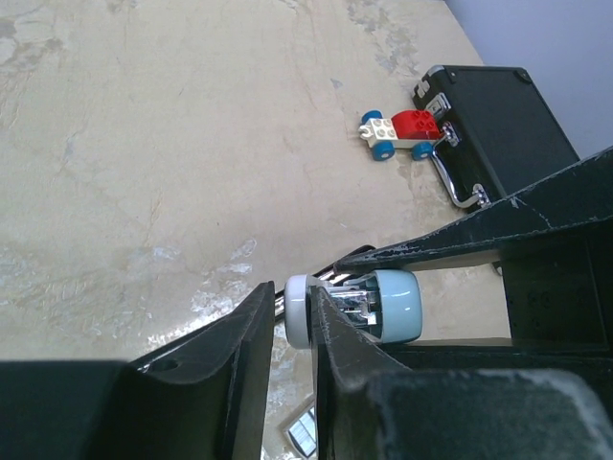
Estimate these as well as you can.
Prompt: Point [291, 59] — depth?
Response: approx. 19.6 inches

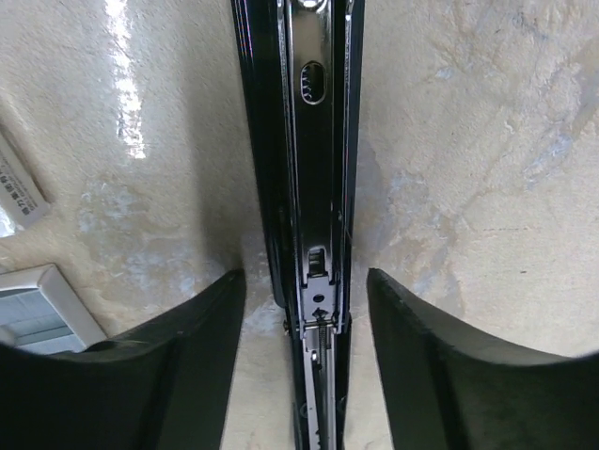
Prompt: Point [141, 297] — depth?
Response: approx. 5.9 inches

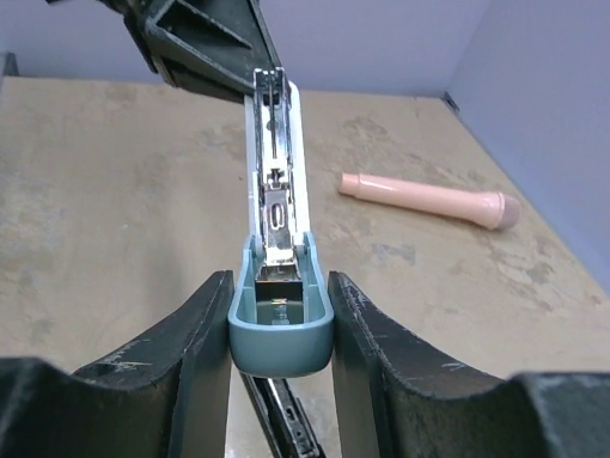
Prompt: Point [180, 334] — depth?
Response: approx. 3.6 inches

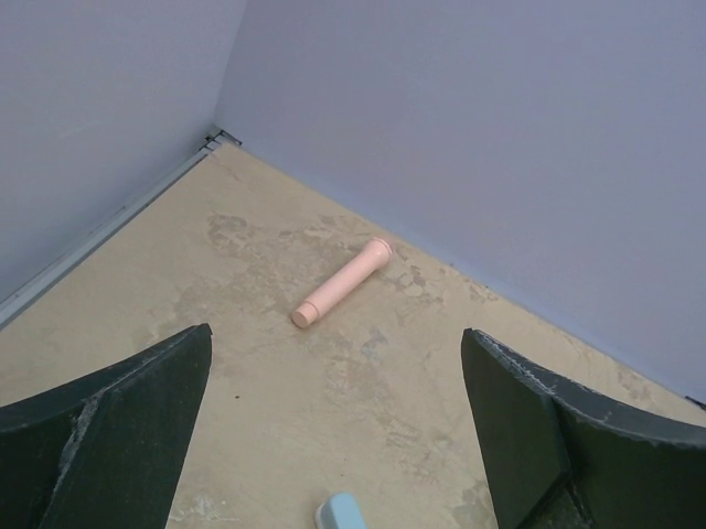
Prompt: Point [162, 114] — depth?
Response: approx. 22.1 inches

